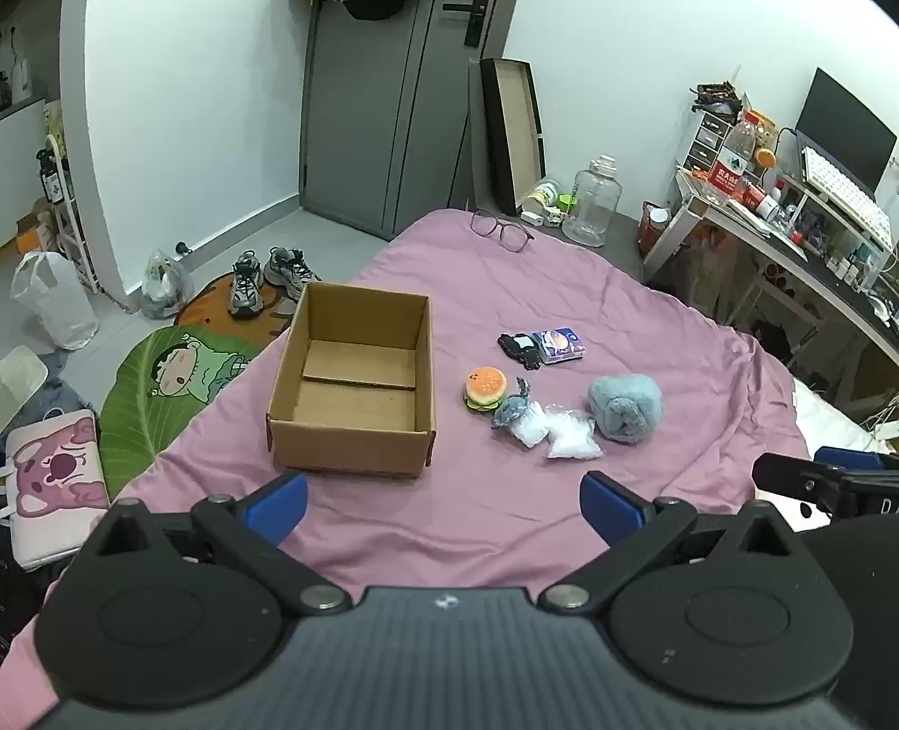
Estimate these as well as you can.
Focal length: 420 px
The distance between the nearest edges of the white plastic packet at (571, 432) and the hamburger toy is 56 mm.
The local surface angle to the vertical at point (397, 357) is 87°.
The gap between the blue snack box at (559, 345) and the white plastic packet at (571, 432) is 88 mm.
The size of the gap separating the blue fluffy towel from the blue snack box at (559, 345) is 95 mm.
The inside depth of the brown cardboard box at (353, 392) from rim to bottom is 91 mm.
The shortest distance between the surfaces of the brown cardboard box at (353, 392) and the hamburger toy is 54 mm.
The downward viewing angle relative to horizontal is 46°.
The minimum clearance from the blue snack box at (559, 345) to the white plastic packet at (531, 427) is 122 mm.
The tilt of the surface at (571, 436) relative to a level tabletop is 1°.
